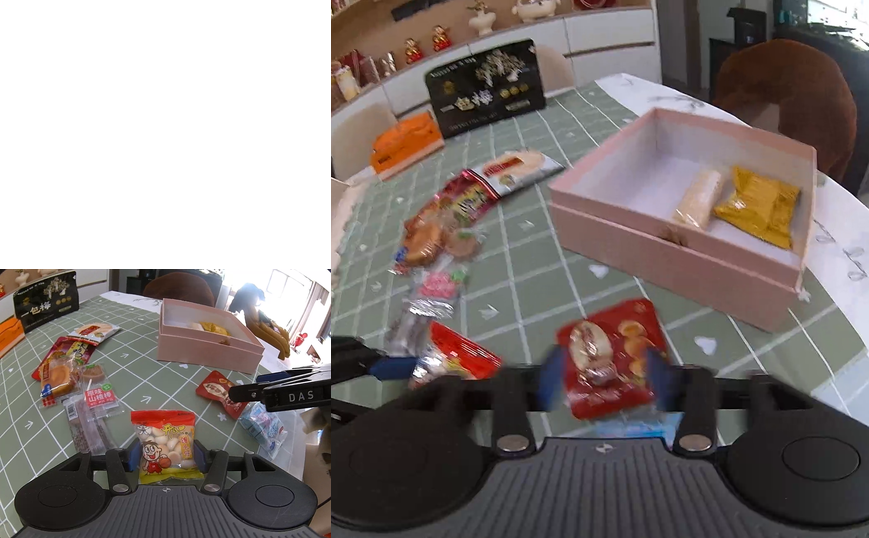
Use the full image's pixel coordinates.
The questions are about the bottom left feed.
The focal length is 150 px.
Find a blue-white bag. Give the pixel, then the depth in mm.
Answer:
(263, 428), 181 mm

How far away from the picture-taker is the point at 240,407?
8.03 inches

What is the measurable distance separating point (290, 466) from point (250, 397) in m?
0.158

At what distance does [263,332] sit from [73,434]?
188.4cm

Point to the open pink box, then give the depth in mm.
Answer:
[207, 351], 241 mm

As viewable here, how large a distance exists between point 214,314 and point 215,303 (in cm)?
165.0

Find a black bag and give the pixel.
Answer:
(45, 310)

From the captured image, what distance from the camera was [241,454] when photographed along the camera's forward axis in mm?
172

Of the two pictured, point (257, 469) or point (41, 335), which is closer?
point (257, 469)

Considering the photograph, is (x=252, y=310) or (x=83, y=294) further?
(x=252, y=310)

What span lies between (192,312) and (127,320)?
0.168 metres

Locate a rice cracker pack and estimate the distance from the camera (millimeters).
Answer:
(93, 331), 255 millimeters

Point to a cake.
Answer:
(56, 378)

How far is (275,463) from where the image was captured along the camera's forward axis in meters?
0.166

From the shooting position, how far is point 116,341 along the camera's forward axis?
281mm

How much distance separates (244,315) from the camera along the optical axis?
58.67 inches

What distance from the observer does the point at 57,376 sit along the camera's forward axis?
7.10 inches

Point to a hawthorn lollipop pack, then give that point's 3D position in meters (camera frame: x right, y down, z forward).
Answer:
[99,393], at (-0.085, -0.016, 0.186)

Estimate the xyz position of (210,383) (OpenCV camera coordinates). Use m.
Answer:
(0.066, -0.033, 0.222)

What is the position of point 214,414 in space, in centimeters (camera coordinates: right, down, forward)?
(6.7, 1.2, 20.4)

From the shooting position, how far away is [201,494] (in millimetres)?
57

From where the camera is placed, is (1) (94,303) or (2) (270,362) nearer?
(2) (270,362)

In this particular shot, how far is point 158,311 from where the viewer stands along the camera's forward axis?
415 millimetres
